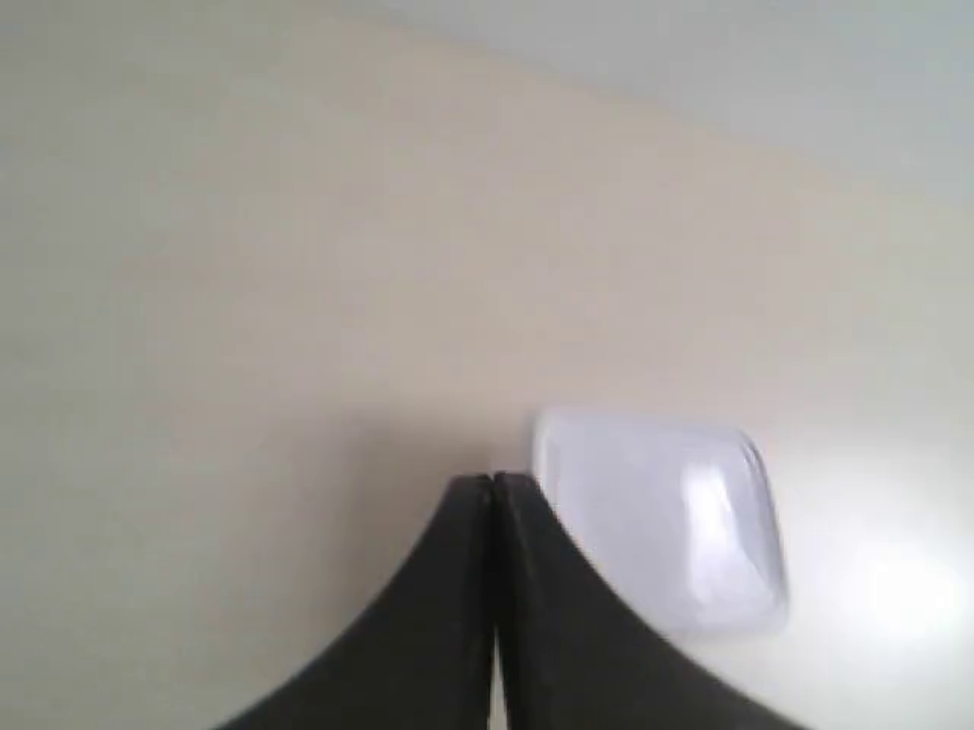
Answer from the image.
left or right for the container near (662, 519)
right
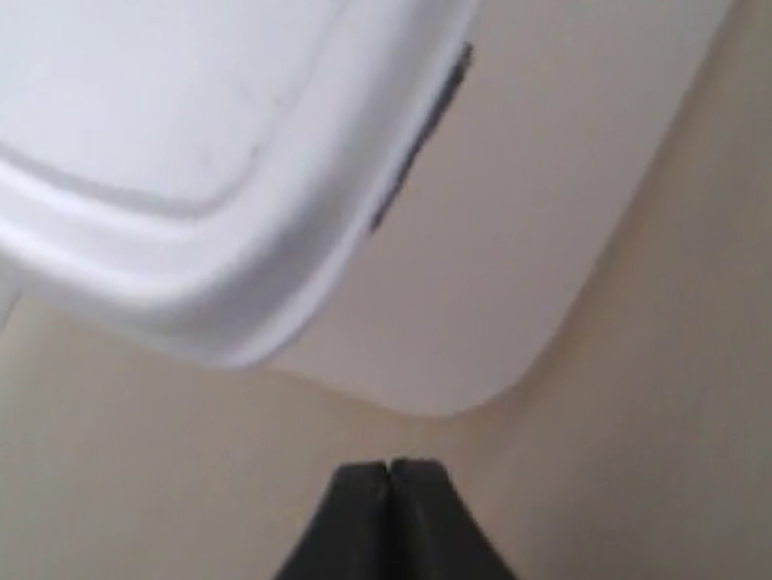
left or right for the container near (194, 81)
left
